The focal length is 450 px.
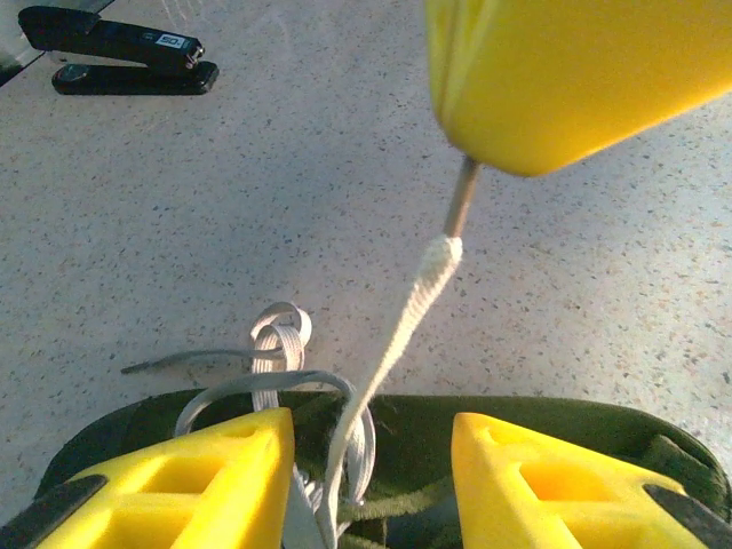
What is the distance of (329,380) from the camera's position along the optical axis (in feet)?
0.611

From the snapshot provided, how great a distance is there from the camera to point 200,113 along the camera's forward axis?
36.4 cm

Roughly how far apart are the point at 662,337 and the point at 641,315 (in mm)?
15

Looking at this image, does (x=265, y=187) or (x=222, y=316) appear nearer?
(x=222, y=316)

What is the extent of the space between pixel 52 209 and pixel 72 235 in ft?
0.117

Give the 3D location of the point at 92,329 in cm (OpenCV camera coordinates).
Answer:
(-16.4, 3.4, 26.5)

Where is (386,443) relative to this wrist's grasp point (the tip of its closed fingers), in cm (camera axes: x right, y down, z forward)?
(0.6, 3.0, 7.5)

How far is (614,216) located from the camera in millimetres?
268

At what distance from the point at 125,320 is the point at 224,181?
11.7cm

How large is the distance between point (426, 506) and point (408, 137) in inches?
9.75

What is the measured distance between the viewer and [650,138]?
11.74 inches

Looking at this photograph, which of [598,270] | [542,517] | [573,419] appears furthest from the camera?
[598,270]

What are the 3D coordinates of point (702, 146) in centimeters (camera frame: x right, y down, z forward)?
(22.2, -8.3, 29.0)

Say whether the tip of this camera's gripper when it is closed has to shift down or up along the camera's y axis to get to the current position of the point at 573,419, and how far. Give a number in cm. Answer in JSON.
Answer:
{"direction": "down", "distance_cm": 1.9}

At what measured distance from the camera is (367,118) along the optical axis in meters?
0.338

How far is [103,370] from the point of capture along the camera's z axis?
250mm

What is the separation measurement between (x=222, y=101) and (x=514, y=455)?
374 millimetres

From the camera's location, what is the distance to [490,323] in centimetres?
24.0

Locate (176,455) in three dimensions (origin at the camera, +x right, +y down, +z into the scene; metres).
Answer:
(-0.031, 0.029, 0.071)

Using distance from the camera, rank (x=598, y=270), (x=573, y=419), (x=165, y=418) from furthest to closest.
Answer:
1. (x=598, y=270)
2. (x=165, y=418)
3. (x=573, y=419)

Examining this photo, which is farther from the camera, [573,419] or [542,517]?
[573,419]

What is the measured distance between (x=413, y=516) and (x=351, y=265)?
0.490 ft

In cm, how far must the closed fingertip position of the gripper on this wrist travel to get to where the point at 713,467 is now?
12.6

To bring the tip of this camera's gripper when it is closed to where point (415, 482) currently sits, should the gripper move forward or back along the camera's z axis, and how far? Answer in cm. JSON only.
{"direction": "forward", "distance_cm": 6.5}

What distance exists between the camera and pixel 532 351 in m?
0.229

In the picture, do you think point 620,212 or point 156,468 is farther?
point 620,212

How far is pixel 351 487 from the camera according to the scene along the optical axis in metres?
0.147
